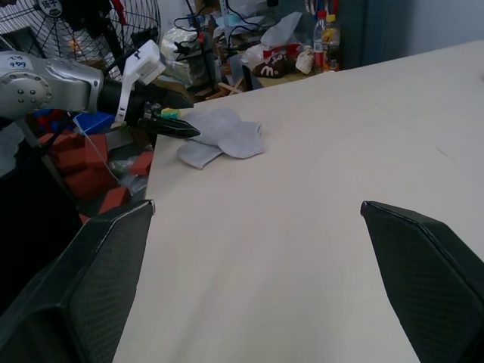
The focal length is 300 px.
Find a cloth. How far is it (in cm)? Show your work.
Position in the image: (232, 136)
Endpoints: (188, 141), (260, 133)
Apparent size = sqrt((260 - 188)^2 + (141 - 133)^2) = 72 px
Real size: about 12.2 cm
Depth = focal length * real size / apparent size = 300 * 12.2 / 72 = 50.8 cm
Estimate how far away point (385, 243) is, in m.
0.089
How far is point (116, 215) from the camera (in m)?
0.078
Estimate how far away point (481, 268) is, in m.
0.060
